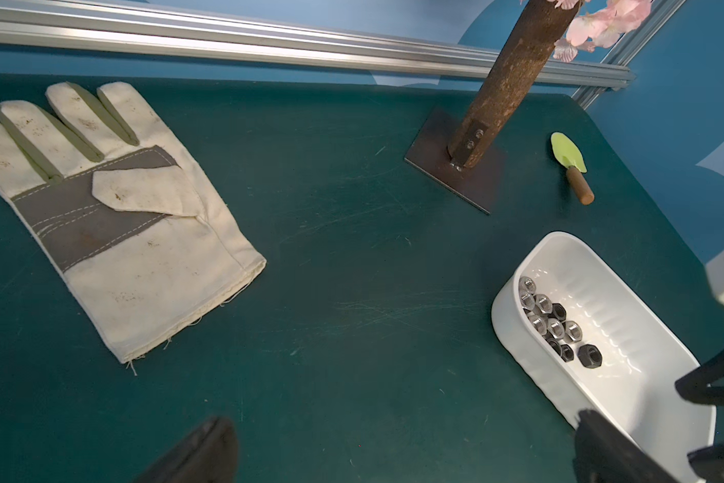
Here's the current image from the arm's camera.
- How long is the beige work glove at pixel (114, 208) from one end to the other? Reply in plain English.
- Judging from the image, the beige work glove at pixel (114, 208) is about 22.0 cm long.
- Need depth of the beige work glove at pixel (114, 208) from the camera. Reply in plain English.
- Along the camera's viewing axis, the beige work glove at pixel (114, 208) is 29.3 cm out.
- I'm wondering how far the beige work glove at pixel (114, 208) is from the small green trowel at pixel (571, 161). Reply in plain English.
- The distance of the small green trowel at pixel (571, 161) from the beige work glove at pixel (114, 208) is about 61.9 cm.
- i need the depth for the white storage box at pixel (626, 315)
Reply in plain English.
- The distance from the camera to the white storage box at pixel (626, 315) is 42.4 cm.
